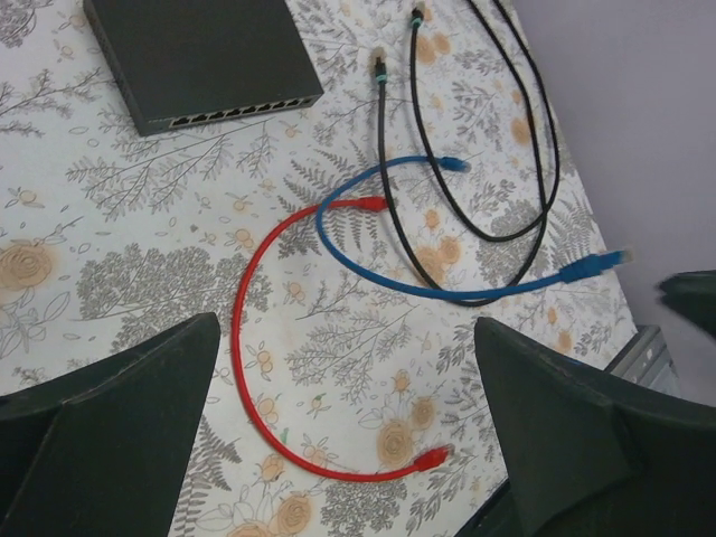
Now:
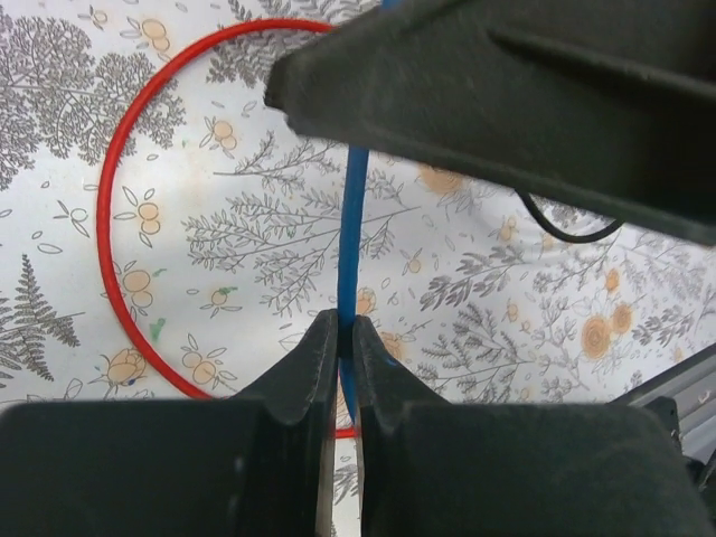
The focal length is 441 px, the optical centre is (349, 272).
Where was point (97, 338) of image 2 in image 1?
[251, 453]
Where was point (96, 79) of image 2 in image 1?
[217, 279]
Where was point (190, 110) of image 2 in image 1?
[273, 281]
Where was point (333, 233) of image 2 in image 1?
[374, 337]
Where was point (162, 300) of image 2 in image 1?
[283, 415]
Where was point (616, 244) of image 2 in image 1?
[548, 289]
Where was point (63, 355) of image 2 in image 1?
[233, 470]
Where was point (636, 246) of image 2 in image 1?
[560, 287]
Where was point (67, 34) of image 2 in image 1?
[195, 254]
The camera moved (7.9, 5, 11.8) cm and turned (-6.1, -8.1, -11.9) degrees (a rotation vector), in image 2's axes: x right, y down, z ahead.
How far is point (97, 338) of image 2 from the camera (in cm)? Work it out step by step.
Same point in image 1: (251, 453)
Lens distortion: small
Without the rotation = (251, 453) rotated by (6.1, 8.1, 11.9) degrees = (288, 381)
Disparity in x = 288 - 97 = 191 px
Pixels from centre = 288 - 349 = -61 px
Depth = (focal length * move right - pixels from centre * move ahead) / disparity = (441 * 7.9 - (-61) * 11.8) / 191 = (3483.9 - (-719.8)) / 191 = 4203.7 / 191 = 22.0 cm
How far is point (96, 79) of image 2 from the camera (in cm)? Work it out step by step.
Same point in image 1: (217, 279)
Lens distortion: small
Without the rotation = (217, 279) rotated by (6.1, 8.1, 11.9) degrees = (288, 212)
Disparity in x = 288 - 96 = 192 px
Pixels from centre = 288 - 349 = -61 px
Depth = (focal length * move right - pixels from centre * move ahead) / disparity = (441 * 7.9 - (-61) * 11.8) / 192 = (3483.9 - (-719.8)) / 192 = 4203.7 / 192 = 21.9 cm
